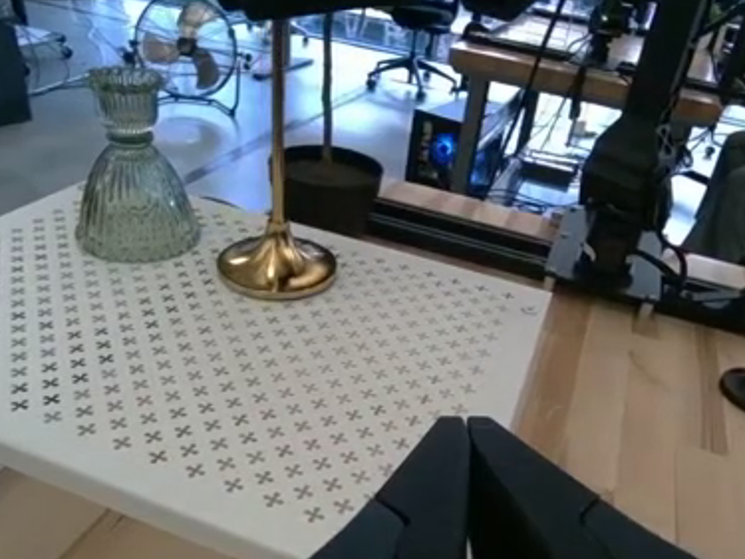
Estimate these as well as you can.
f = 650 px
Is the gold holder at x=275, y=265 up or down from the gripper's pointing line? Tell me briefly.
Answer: The gripper should go down.
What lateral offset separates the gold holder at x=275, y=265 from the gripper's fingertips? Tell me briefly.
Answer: For the gold holder: 8.4cm to the left.
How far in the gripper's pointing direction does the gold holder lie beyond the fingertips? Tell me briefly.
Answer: Close to 24.8cm.
